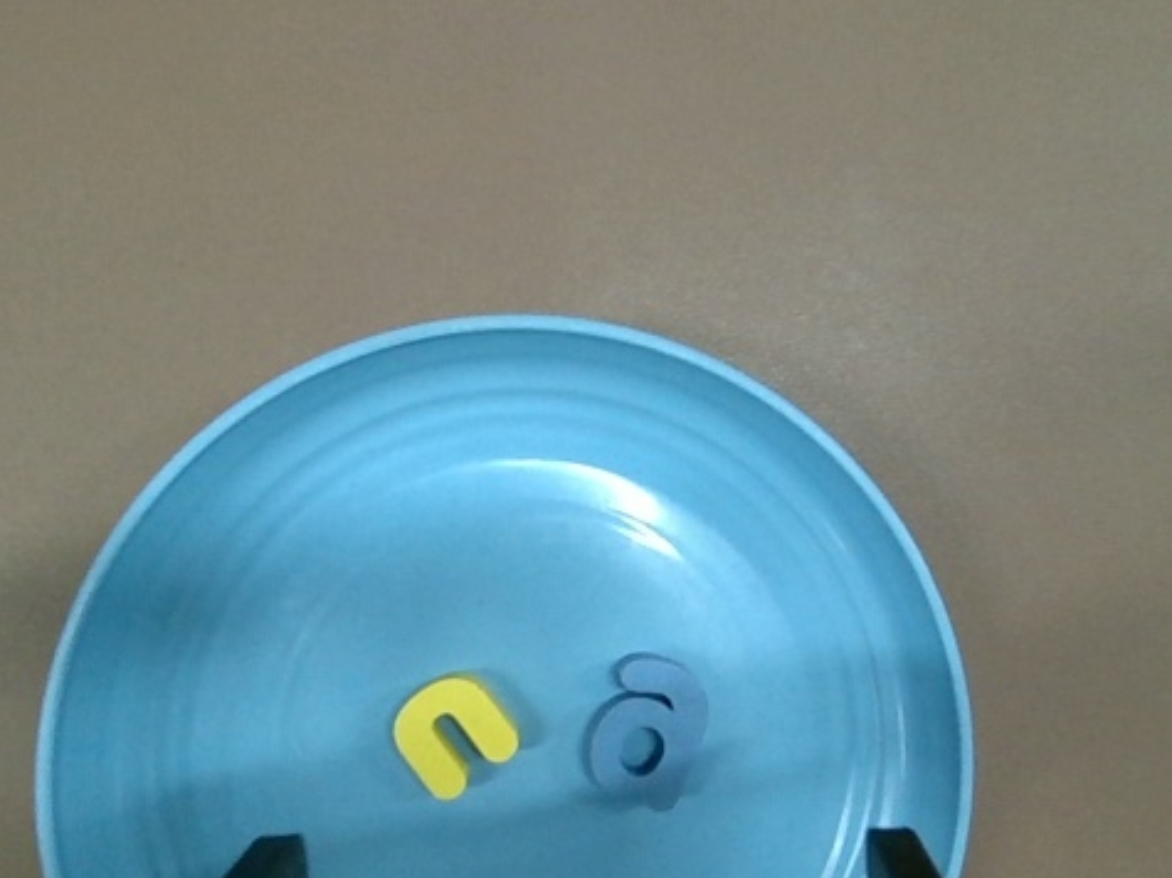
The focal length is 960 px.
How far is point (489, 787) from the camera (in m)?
0.220
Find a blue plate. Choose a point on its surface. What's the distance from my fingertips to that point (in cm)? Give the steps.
Where the fingertips would meet: pixel (588, 844), depth ~ 16.4 cm
Blue plate: pixel (516, 504), depth ~ 22.0 cm
Ahead = object depth - fingertip depth = 22.0 - 16.4 = 5.6 cm
Right of the fingertips ~ -2.0 cm
Down from the fingertips ~ -5.8 cm
Total distance = sqrt(ahead**2 + right**2 + down**2) = sqrt(5.6**2 + (-2.0)**2 + (-5.8)**2) = 8.3 cm
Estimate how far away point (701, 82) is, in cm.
22.8
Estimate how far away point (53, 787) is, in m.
0.194
